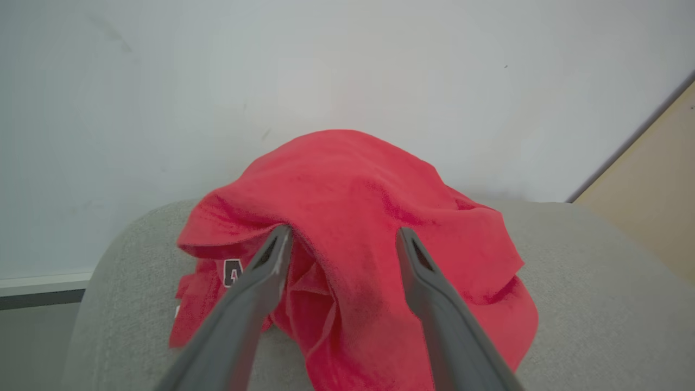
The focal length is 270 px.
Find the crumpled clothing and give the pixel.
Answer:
[353, 174]

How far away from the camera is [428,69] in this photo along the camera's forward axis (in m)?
0.37

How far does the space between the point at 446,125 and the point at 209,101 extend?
36.8 cm

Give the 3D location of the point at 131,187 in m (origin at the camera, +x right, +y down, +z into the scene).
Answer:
(-0.280, -0.038, 0.340)

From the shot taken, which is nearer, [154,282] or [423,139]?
[154,282]

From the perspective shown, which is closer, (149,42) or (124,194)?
(149,42)

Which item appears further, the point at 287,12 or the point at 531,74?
the point at 531,74

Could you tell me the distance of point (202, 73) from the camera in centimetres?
28.3

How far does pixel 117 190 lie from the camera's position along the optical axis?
33.5 cm

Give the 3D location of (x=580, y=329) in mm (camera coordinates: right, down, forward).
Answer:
(217, 104, 232)

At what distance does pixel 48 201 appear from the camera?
1.017 feet

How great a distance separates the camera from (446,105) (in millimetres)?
427

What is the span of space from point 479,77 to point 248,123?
35.7 centimetres

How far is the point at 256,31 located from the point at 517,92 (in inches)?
17.07

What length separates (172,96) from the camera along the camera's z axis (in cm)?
28.9

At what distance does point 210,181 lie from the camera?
1.234ft

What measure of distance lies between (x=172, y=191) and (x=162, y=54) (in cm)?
17.7

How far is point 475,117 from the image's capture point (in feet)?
1.52
